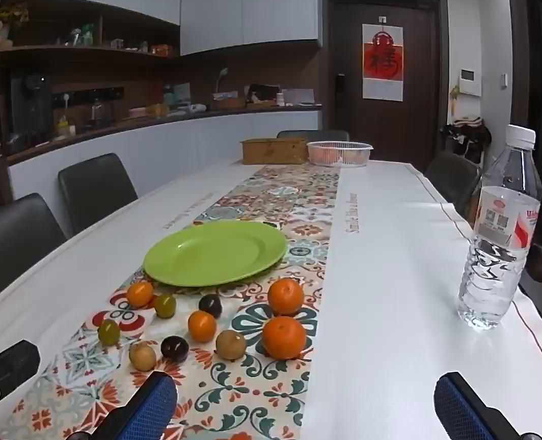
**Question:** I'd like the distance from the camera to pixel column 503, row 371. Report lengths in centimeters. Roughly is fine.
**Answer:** 21 centimeters

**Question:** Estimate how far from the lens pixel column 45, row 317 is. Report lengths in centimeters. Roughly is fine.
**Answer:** 35 centimeters

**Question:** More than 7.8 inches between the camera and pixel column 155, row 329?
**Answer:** Yes

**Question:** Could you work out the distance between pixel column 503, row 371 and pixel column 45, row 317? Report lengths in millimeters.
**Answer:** 572 millimeters

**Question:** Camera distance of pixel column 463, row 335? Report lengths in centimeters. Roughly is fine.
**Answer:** 27 centimeters

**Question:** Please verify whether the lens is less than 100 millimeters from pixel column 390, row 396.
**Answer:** No

